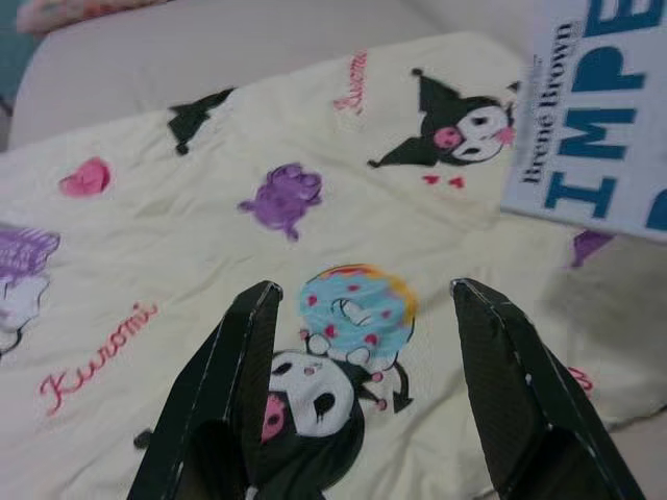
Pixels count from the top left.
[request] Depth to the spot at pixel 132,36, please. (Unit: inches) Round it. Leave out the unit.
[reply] 37
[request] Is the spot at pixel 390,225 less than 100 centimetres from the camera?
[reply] Yes
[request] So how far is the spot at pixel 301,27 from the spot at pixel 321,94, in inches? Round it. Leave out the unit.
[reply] 13
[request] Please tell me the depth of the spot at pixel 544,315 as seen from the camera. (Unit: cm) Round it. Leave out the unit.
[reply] 42
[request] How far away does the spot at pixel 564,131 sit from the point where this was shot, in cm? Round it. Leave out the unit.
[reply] 29
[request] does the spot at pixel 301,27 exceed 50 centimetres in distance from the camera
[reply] Yes
